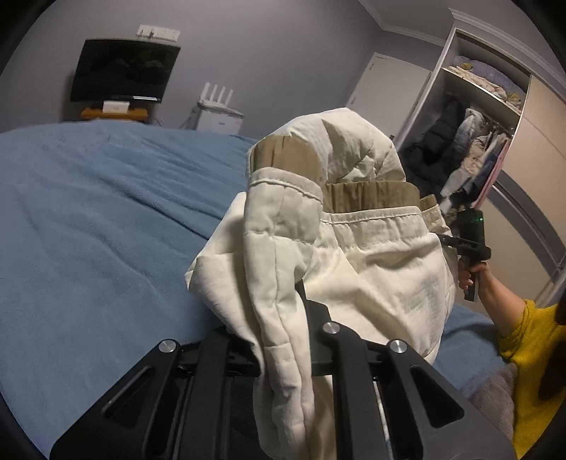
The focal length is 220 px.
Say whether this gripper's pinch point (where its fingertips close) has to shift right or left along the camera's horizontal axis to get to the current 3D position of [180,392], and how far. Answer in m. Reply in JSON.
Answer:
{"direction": "left", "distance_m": 0.038}

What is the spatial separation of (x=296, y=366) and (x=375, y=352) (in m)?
0.033

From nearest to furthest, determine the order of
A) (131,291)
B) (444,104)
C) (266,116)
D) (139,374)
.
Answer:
1. (139,374)
2. (131,291)
3. (444,104)
4. (266,116)

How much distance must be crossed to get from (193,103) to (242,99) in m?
0.404

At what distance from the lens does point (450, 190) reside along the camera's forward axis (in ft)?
3.967

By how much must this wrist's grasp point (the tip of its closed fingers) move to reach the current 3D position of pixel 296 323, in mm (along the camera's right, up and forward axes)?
(5, -2, -46)

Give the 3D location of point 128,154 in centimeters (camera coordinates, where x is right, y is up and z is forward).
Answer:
(-41.6, 21.4, 44.9)

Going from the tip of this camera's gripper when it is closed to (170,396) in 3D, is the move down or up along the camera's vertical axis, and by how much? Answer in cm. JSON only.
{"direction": "down", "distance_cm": 2.0}

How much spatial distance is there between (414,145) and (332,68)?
1165mm

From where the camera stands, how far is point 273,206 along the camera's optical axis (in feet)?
0.305

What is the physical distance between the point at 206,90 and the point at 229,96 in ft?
0.666

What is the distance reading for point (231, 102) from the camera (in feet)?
4.750

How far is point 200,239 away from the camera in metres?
0.392

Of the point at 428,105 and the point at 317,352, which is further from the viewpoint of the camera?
the point at 428,105

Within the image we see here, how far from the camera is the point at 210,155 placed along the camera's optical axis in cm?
67.6

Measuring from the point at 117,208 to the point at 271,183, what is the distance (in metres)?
0.387

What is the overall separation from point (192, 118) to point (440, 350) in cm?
185.2

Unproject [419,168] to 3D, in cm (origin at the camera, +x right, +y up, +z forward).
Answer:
(99.3, 48.1, 133.3)

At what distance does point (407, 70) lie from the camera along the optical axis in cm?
161.3

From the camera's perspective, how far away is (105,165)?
0.376 m

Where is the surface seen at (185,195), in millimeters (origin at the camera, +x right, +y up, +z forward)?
(-222, 89, 456)

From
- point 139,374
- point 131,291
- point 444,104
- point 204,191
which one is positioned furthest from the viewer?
point 444,104

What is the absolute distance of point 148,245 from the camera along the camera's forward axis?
31.6 centimetres

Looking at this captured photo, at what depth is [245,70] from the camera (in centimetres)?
131.1

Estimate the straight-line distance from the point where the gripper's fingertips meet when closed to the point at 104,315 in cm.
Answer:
24.7

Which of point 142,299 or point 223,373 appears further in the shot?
point 142,299

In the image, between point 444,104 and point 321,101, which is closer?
point 444,104
